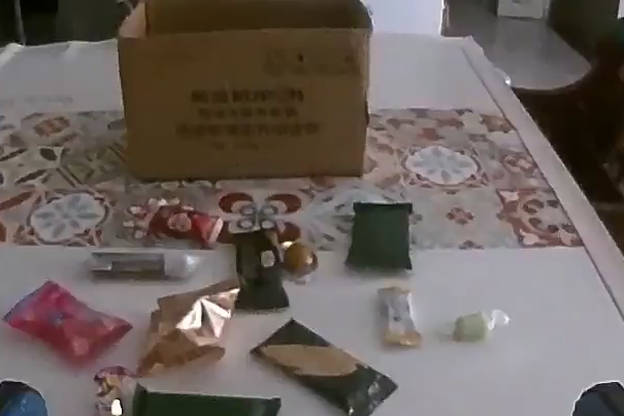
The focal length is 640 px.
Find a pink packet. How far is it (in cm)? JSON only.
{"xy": [67, 320], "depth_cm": 41.7}
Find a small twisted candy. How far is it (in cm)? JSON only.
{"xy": [108, 406], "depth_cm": 36.0}
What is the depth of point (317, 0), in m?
0.67
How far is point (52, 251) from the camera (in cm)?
51.9
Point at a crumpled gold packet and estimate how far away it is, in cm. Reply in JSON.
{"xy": [189, 325], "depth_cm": 40.3}
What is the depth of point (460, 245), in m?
0.53
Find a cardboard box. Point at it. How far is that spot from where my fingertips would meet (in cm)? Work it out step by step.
Where the fingertips would meet: pixel (316, 372), depth: about 12.9 cm
Cardboard box: pixel (245, 86), depth: about 56.4 cm
Forward = object depth - fingertip depth = 56.4 - 12.9 = 43.5 cm
Right of the fingertips: about -6.0 cm
Down from the fingertips: about -13.6 cm
Distance = sqrt(forward^2 + right^2 + down^2) = sqrt(43.5^2 + (-6.0)^2 + (-13.6)^2) = 46.0 cm
